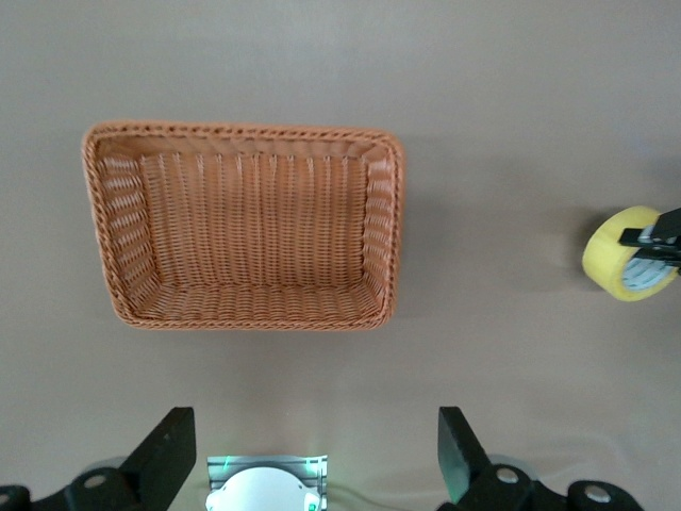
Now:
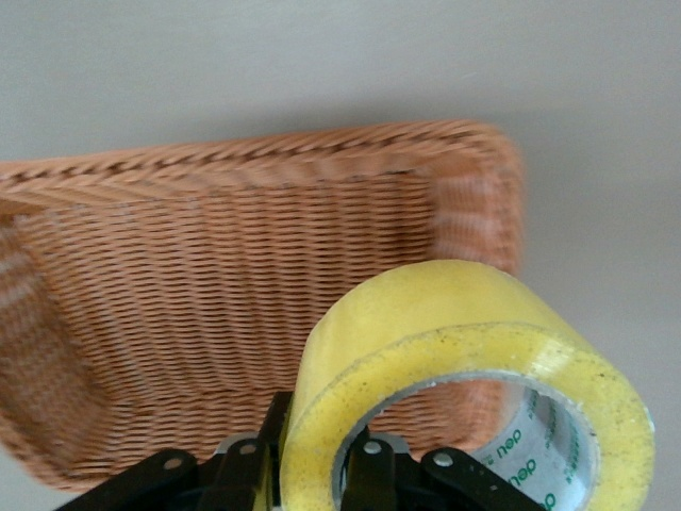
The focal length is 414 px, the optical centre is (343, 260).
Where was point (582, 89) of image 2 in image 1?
[444, 129]
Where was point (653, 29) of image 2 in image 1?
[475, 106]
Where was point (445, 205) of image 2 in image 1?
[372, 177]
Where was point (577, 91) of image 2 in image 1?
[442, 129]
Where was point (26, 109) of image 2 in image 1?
[163, 100]
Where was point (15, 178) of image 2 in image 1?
[169, 129]
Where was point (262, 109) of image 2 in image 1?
[285, 116]
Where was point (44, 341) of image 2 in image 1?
[137, 231]
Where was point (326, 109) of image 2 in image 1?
[317, 121]
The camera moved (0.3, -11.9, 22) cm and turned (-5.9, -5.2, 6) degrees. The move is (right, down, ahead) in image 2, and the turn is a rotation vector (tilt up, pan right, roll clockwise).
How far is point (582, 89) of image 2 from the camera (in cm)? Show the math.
Same point in image 1: (444, 129)
Lens distortion: small
With the camera's turn undone = (444, 129) rotated by (5.9, 5.2, -6) degrees = (472, 63)
Disparity in x = 472 - 582 = -110 px
Pixels from centre = 472 - 343 = 129 px
Depth = (focal length * move right - pixels from centre * move ahead) / disparity = (414 * 0.3 - 129 * 22) / (-110) = (124.2 - 2838) / (-110) = -2713.8 / (-110) = 24.7 cm
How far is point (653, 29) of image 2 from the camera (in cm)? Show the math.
Same point in image 1: (475, 106)
Lens distortion: small
With the camera's turn undone = (475, 106) rotated by (5.9, 5.2, -6) degrees = (504, 33)
Disparity in x = 504 - 653 = -149 px
Pixels from centre = 504 - 343 = 161 px
Depth = (focal length * move right - pixels from centre * move ahead) / disparity = (414 * 0.3 - 161 * 22) / (-149) = (124.2 - 3542) / (-149) = -3417.8 / (-149) = 22.9 cm
